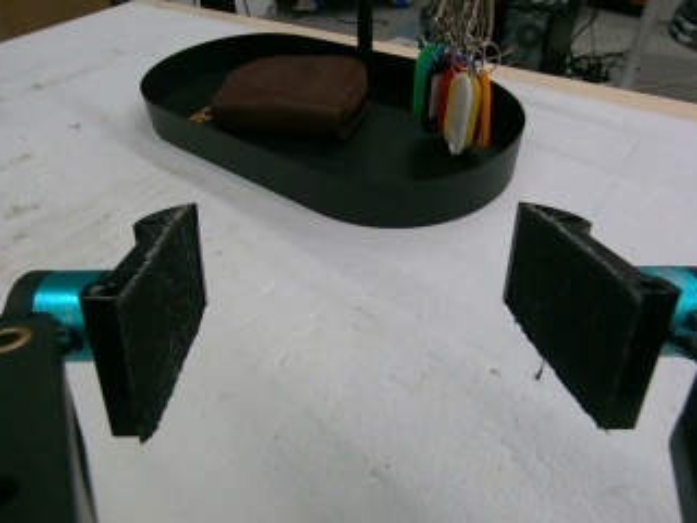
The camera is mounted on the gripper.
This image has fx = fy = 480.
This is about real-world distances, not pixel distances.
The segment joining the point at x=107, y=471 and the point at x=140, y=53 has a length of 46.1 centimetres.
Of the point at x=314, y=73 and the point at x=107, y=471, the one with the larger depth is the point at x=314, y=73.
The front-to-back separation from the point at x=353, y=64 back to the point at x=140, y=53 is 14.0 centimetres.
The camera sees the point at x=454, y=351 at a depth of 20.0 centimetres.
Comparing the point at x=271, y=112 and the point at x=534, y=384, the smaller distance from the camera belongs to the point at x=534, y=384.
